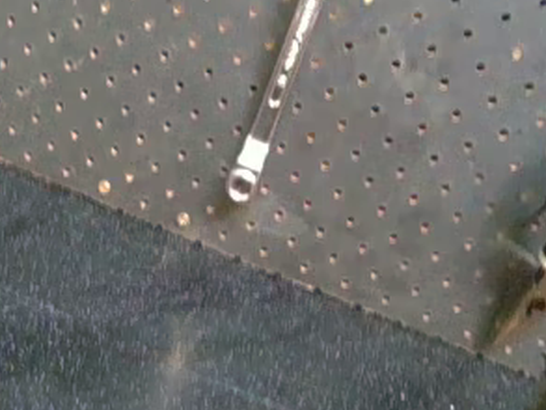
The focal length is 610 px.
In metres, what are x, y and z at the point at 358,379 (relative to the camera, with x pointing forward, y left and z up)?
(0.326, -0.044, -0.091)

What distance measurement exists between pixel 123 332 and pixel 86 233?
0.243 ft

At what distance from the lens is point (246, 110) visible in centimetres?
33.1

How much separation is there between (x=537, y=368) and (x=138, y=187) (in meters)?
0.260

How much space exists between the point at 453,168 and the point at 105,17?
0.205 m

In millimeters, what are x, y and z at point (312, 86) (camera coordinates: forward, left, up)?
(320, -20, 63)

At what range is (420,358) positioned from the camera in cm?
35.7

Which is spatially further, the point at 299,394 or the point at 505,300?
the point at 505,300

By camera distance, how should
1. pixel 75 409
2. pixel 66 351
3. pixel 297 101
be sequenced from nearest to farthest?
pixel 75 409
pixel 66 351
pixel 297 101

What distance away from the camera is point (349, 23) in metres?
0.304

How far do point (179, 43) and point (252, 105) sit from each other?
51 millimetres

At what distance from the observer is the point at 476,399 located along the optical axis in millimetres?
346

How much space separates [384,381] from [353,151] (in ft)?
0.406

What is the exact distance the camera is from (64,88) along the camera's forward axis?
339 millimetres

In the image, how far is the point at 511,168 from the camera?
32.5 centimetres

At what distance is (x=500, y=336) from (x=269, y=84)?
7.84 inches

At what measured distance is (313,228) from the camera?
355 millimetres

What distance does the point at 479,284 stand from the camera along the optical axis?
35.5cm

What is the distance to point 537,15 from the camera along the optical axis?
292mm

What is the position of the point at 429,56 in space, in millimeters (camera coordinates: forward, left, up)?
(306, -78, 75)

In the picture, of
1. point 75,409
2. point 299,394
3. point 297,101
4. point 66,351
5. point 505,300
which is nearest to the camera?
point 75,409
